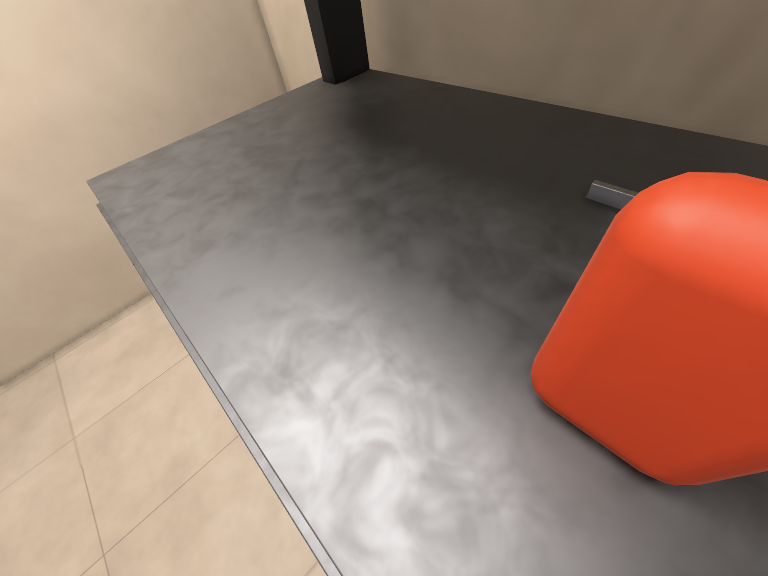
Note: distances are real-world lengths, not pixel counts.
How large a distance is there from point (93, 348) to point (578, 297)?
183.8cm

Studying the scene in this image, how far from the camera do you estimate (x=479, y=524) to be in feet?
0.772

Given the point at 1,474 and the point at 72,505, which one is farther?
the point at 1,474

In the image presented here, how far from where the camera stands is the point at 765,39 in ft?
1.545

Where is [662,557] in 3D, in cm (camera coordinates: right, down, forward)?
(19.2, 18.6, 21.2)

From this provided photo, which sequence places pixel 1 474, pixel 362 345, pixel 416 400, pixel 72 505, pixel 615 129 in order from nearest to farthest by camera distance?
pixel 416 400 < pixel 362 345 < pixel 615 129 < pixel 72 505 < pixel 1 474

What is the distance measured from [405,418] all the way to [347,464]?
0.212ft

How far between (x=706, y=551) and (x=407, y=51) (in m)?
1.136

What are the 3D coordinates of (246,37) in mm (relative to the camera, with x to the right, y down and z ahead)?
(-574, -1046, 1288)

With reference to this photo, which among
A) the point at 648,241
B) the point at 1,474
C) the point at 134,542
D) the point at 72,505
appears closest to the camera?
the point at 648,241

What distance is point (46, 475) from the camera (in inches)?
40.81

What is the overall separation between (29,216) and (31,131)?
296 millimetres

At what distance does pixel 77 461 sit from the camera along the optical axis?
105.3 centimetres

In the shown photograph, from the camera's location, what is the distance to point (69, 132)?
3.511 feet

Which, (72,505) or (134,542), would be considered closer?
(134,542)

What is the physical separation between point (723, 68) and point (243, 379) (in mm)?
878

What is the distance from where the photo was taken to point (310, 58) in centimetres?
123.7

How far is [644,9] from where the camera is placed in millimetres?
538

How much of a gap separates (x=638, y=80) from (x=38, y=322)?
6.906 ft

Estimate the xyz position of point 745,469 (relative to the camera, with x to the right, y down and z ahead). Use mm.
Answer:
(193, 97, 165)

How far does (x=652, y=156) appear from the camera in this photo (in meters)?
0.498

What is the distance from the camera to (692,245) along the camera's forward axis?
0.396 feet
